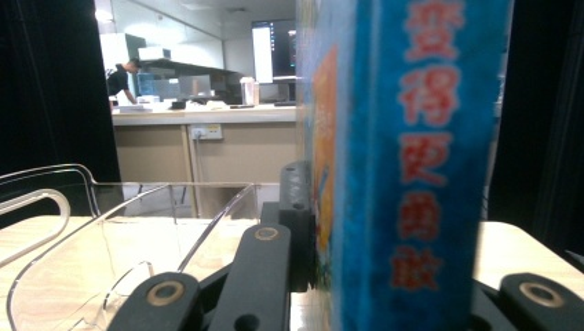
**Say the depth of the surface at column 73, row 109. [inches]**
~51.5 in.

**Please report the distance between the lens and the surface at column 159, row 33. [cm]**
~318.3 cm.

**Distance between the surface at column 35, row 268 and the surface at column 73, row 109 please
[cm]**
~145.5 cm.

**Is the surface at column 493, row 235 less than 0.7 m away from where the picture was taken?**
Yes.

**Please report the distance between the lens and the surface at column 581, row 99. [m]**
~1.021 m.

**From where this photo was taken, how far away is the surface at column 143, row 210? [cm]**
~24.7 cm.

